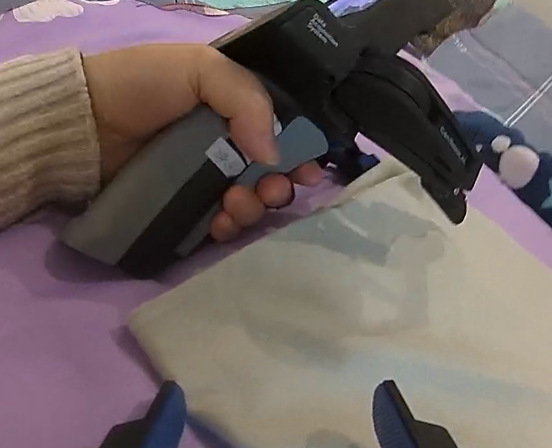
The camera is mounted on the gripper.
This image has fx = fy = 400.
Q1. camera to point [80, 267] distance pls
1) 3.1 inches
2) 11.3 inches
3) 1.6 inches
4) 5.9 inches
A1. 4

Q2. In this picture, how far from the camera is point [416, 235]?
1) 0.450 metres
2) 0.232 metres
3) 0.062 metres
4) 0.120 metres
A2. 2

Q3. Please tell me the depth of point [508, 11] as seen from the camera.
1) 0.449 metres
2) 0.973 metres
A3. 2

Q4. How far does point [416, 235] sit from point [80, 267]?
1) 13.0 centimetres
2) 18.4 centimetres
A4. 2

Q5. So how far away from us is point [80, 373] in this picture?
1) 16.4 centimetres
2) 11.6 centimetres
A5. 2

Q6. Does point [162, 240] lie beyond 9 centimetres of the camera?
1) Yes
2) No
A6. 1

